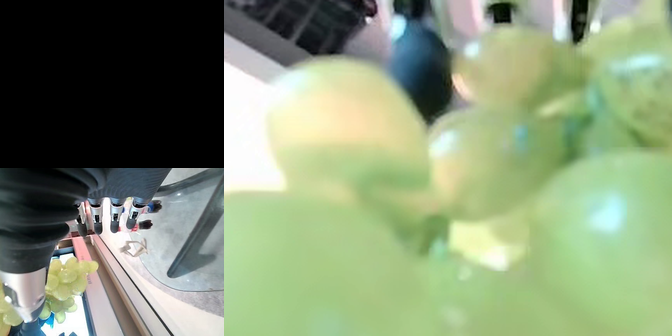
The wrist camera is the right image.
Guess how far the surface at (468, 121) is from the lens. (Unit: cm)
Approximately 10.1 centimeters.
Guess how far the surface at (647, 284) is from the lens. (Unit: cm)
Approximately 6.3 centimeters.
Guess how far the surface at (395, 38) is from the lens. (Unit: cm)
Approximately 12.1 centimeters.
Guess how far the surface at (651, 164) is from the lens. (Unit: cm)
Approximately 7.0 centimeters.
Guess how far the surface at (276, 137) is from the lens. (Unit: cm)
Approximately 8.5 centimeters.
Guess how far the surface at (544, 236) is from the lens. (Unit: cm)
Approximately 7.6 centimeters.
